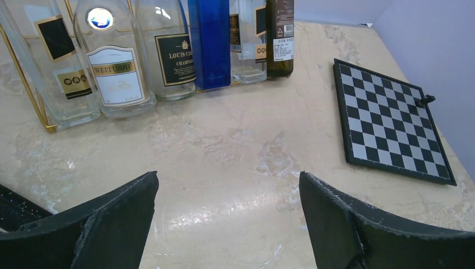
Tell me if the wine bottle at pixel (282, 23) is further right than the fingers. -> yep
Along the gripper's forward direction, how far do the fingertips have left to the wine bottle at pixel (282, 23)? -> Close to 0.421 meters.
